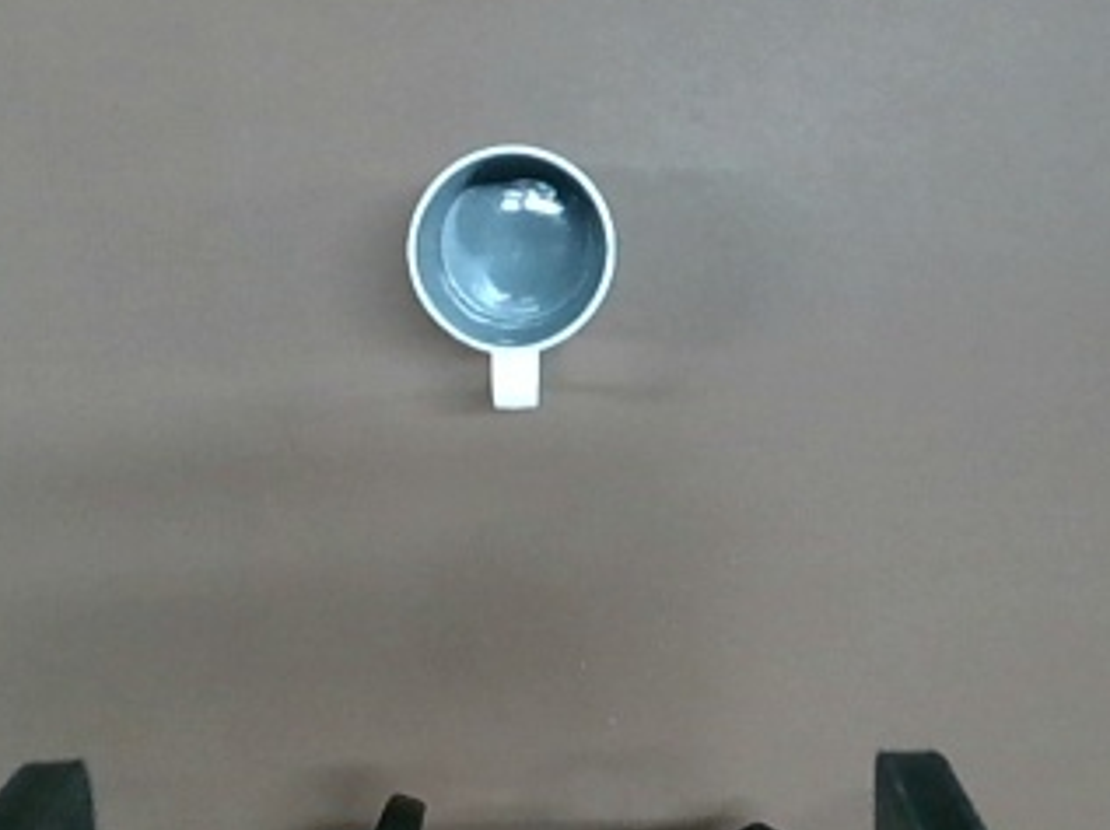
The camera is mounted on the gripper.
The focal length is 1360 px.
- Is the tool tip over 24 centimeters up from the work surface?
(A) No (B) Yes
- B
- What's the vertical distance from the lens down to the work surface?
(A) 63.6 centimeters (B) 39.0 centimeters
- A
